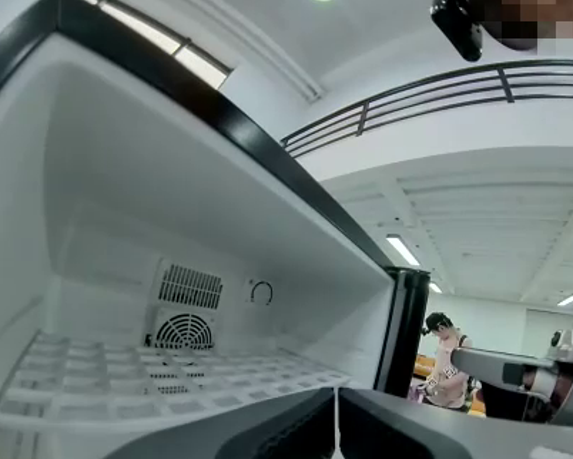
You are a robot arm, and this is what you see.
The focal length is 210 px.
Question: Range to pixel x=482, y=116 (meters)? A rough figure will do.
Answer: Looks like 1.23m.

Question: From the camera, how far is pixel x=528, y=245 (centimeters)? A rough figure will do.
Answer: Depth: 179cm.

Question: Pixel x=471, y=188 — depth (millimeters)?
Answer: I'd estimate 1716mm.

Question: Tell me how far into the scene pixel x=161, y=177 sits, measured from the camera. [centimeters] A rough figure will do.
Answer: It's roughly 13cm from the lens.

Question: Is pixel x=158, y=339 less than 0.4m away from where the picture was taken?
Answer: Yes.

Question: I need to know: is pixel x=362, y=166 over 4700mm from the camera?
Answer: No.

